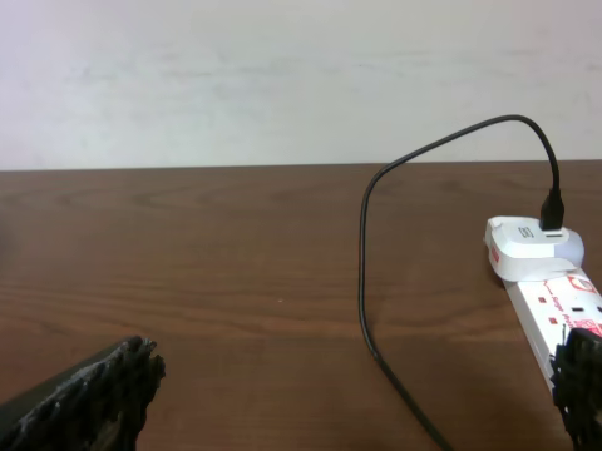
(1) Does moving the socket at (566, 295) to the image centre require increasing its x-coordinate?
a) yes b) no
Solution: b
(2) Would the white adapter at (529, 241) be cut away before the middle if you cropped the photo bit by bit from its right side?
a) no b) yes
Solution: b
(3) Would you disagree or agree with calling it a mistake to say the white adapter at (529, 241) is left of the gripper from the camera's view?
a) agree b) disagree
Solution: a
